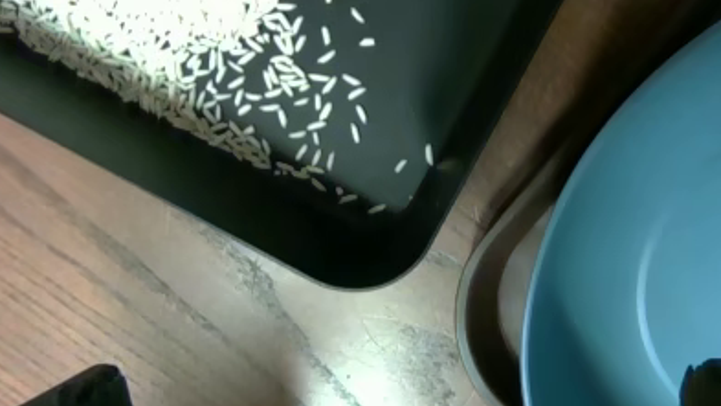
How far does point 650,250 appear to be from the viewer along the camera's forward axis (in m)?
0.188

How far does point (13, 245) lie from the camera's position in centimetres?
24.2

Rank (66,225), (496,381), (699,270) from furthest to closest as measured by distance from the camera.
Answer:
(66,225)
(496,381)
(699,270)

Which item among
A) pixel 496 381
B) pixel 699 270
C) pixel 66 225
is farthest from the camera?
pixel 66 225

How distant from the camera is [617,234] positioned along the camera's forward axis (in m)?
0.183

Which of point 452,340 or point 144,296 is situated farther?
point 144,296

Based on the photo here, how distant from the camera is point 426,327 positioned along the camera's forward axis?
0.215 m

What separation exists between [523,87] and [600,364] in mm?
95

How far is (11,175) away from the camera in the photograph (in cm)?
23.4

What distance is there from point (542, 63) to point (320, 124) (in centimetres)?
7.6

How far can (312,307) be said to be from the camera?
0.223 m

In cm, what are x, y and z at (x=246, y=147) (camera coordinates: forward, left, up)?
(21.1, 3.9, 1.9)

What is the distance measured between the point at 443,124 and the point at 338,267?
0.058m

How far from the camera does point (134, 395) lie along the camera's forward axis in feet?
0.811

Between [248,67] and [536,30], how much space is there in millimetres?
96

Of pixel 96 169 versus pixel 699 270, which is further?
pixel 96 169

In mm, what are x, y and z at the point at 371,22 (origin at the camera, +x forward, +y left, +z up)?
(193, -4, 59)

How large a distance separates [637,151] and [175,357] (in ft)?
0.605

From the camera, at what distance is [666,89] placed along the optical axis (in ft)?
0.502

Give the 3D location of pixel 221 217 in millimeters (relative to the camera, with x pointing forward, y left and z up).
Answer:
(187, 42, -4)

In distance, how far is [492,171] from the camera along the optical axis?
19.7 centimetres

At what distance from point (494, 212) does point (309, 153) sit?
0.067m

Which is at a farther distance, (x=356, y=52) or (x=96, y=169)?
(x=96, y=169)
